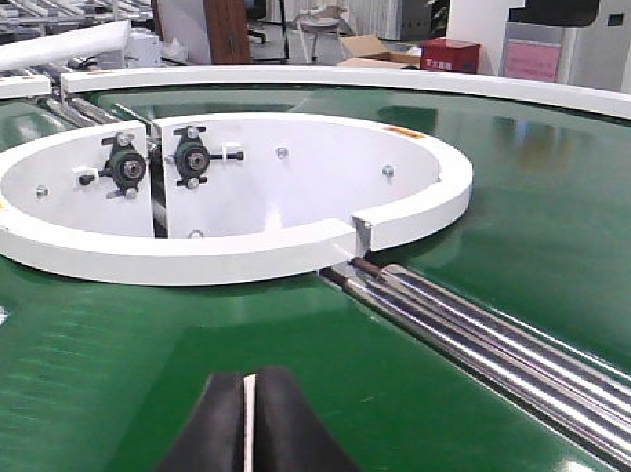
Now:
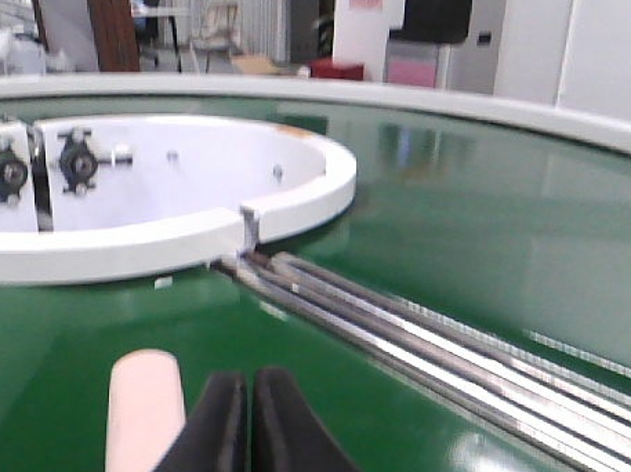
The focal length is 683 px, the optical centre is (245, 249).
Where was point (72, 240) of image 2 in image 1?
[189, 246]
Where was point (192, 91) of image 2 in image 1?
[302, 82]
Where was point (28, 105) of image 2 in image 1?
[144, 95]
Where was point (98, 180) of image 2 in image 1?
[210, 174]
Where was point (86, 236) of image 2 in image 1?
[204, 243]
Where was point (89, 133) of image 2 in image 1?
[202, 129]
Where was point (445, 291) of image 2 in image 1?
[561, 313]
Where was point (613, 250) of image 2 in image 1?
out of view
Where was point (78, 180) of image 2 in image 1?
[191, 174]
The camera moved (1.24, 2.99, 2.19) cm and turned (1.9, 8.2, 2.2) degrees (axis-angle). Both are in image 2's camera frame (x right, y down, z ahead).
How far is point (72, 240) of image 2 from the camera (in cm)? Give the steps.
Same point in image 1: (189, 246)
Lens distortion: small
Without the rotation = (189, 246) rotated by (-1.9, -8.2, -2.2) degrees = (89, 273)
Disparity in y = 273 − 240 = 33 px
Pixels from centre = 273 − 249 = 24 px
Depth = (focal length × move down − pixels from centre × move ahead) ÷ disparity = (683 × 2.99 − 24 × 2.19) ÷ 33 = (2042.17 − 52.56) ÷ 33 = 1989.61 ÷ 33 = 60.3 cm
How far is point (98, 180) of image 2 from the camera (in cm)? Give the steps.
Same point in image 1: (210, 174)
Lens distortion: small
Without the rotation = (210, 174) rotated by (-1.9, -8.2, -2.2) degrees = (108, 199)
Disparity in y = 199 − 180 = 19 px
Pixels from centre = 199 − 249 = -50 px
Depth = (focal length × move down − pixels from centre × move ahead) ÷ disparity = (683 × 2.99 − (-50) × 2.19) ÷ 19 = (2042.17 − (-109.5)) ÷ 19 = 2151.67 ÷ 19 = 113.2 cm
